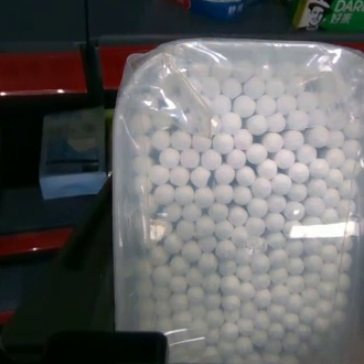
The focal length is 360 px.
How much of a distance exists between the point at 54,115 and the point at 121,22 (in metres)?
0.448

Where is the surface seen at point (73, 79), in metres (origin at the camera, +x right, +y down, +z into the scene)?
(-0.101, -0.096, 0.348)

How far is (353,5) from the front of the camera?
368mm

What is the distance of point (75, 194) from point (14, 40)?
1.354 feet

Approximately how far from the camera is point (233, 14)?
375 millimetres

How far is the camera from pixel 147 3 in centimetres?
37.7

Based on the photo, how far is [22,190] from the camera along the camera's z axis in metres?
0.722

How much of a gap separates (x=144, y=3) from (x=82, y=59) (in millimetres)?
96

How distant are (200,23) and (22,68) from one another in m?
0.177

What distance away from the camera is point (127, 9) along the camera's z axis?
37.0 cm

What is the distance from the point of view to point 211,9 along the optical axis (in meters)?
0.367

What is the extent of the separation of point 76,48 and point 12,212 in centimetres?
46.1

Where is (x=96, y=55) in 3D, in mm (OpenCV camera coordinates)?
(-79, -119, 345)

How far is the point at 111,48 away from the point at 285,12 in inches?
7.85

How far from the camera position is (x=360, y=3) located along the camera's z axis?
36.6 centimetres

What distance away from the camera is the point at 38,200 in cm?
71.7

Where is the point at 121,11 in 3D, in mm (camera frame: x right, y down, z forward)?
(-60, -173, 368)

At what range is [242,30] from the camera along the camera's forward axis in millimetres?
373
